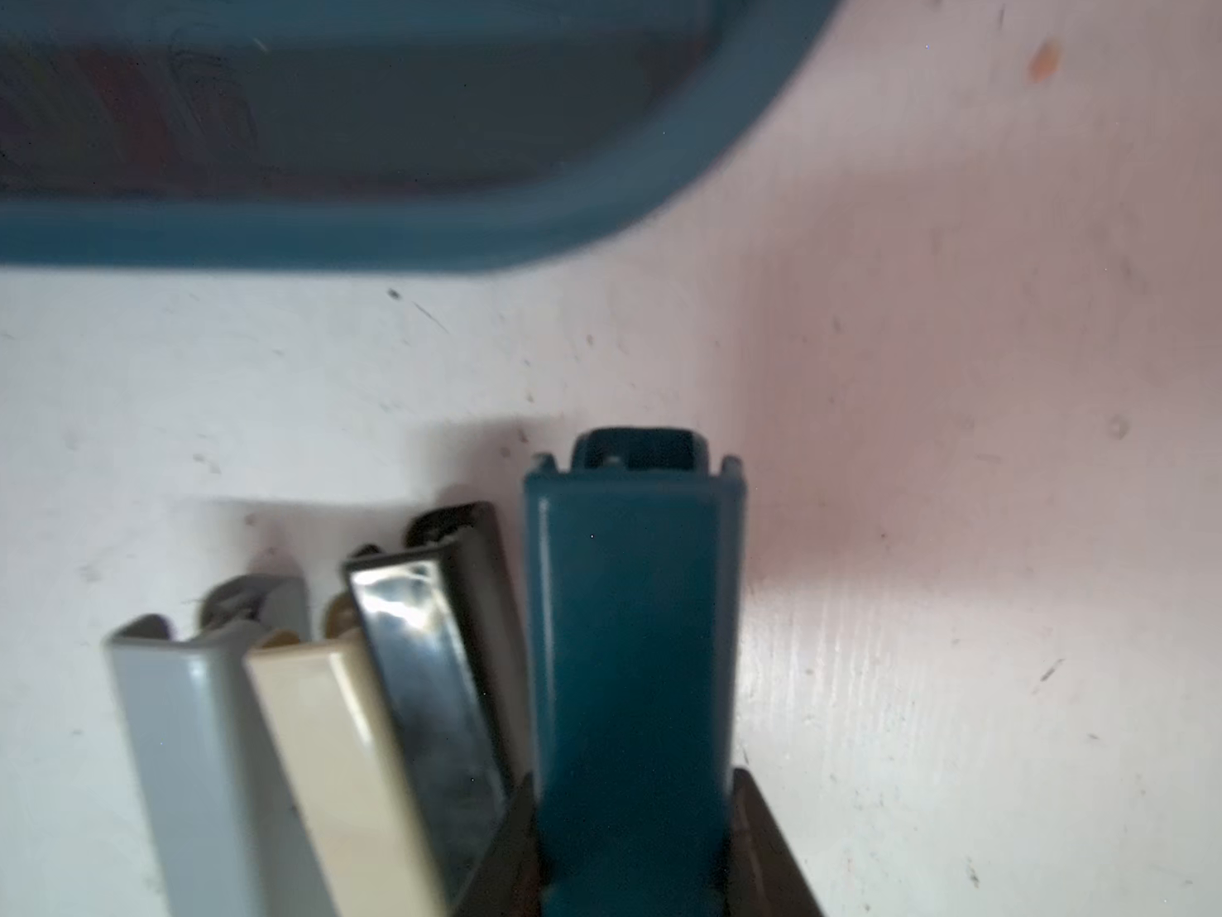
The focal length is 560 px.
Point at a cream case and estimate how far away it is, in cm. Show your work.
Position in the image: (339, 765)
Opposite edges: (303, 825), (410, 788)
Apparent size = sqrt((410 - 303)^2 + (825 - 788)^2) = 113 px
Physical size: about 2.7 cm
Depth = focal length * physical size / apparent size = 560 * 2.7 / 113 = 13.4 cm
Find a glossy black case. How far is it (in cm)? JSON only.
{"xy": [434, 678], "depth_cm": 12.1}
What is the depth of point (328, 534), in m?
0.149
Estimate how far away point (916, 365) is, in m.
0.131
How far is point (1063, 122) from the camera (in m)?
0.120
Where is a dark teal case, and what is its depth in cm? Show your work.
Position in the image: (630, 634)
Opposite edges: (530, 705), (734, 705)
Apparent size = 734 - 530 = 204 px
Physical size: about 2.6 cm
Depth = focal length * physical size / apparent size = 560 * 2.6 / 204 = 7.1 cm
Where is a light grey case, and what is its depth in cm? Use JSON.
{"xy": [203, 765], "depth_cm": 12.9}
